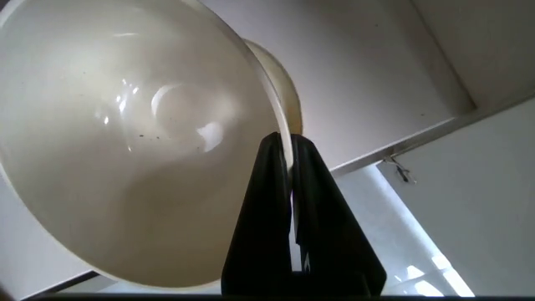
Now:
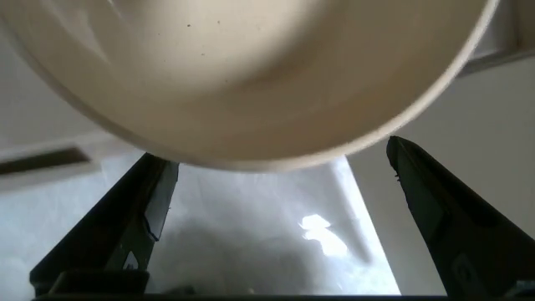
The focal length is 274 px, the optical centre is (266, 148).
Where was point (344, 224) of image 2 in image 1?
[434, 274]
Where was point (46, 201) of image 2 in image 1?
hidden
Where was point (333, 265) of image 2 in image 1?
out of view
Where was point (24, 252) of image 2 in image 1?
out of view
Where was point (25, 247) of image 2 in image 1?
out of view
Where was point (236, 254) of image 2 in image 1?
out of view
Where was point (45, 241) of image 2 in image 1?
out of view
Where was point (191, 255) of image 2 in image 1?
out of view
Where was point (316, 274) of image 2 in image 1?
out of view
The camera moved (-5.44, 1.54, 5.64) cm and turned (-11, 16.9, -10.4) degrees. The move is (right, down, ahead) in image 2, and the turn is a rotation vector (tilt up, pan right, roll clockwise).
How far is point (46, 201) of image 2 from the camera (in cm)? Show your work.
Same point in image 1: hidden, so can't triangulate
Estimated depth ≈ 50.0 cm
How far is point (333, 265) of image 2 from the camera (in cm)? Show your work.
Same point in image 1: out of view, so can't triangulate
Estimated depth ≈ 57.3 cm
